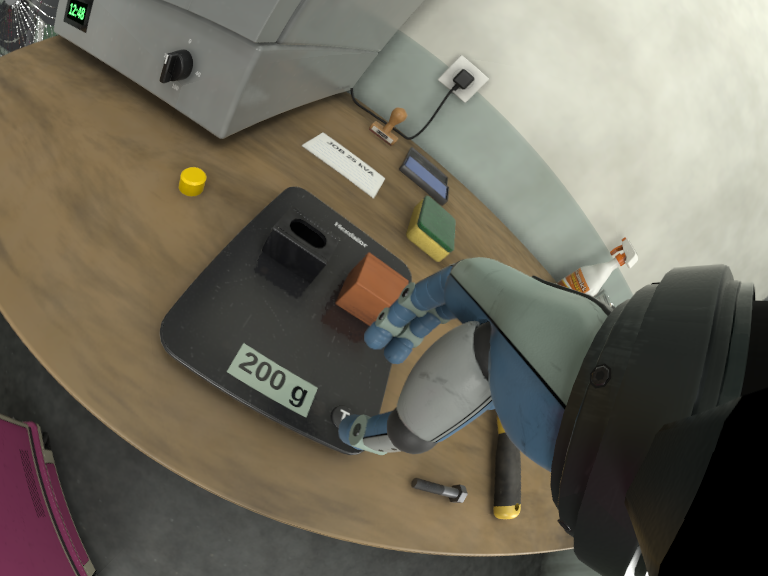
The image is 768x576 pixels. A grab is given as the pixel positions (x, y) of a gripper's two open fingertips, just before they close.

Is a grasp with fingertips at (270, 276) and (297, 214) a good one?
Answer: Yes

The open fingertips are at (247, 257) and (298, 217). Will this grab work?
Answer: Yes

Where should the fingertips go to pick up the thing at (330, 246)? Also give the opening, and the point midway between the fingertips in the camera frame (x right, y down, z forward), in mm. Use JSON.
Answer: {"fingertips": [[258, 236], [330, 269]], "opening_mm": 67, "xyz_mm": [-74, -29, 240]}

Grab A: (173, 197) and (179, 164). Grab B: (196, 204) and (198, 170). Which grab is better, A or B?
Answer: B

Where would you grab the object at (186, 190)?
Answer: [[168, 181], [214, 189]]

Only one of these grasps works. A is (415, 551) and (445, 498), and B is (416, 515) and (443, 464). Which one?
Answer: B

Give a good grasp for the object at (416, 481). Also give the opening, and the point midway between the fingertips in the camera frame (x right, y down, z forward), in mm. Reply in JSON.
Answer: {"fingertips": [[432, 505], [438, 473]], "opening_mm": 32, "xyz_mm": [46, 178, 220]}

